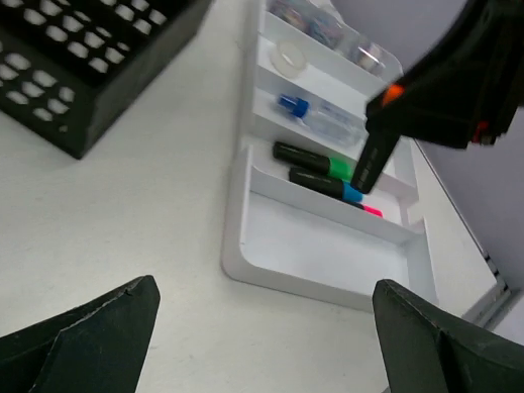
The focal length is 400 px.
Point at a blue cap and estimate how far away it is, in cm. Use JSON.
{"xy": [298, 106], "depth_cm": 50.1}
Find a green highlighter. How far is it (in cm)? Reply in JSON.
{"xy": [331, 165], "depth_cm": 49.4}
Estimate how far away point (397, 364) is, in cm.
12.0
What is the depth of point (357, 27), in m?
0.759
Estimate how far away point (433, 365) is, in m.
0.092
